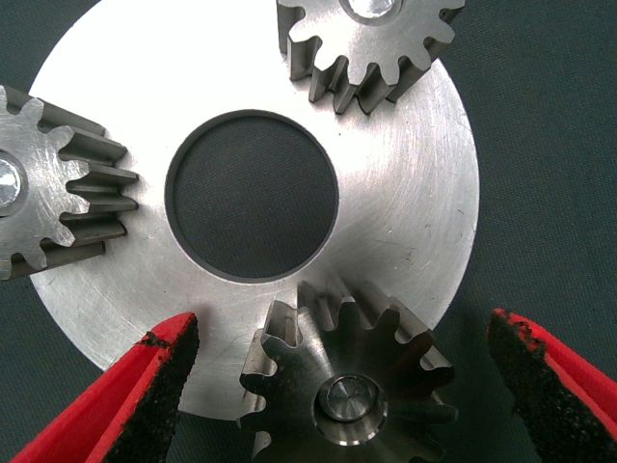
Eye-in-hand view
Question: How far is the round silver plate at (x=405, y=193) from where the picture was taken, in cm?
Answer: ~11.2 centimetres

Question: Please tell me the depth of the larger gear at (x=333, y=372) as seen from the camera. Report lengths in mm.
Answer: ~83 millimetres

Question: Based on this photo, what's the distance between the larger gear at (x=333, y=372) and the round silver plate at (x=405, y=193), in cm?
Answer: ~5.6 centimetres

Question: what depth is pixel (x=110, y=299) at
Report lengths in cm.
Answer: ~10.9 centimetres

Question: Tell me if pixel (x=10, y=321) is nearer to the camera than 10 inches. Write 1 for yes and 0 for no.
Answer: 1

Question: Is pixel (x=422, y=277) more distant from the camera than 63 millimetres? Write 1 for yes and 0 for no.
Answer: 1

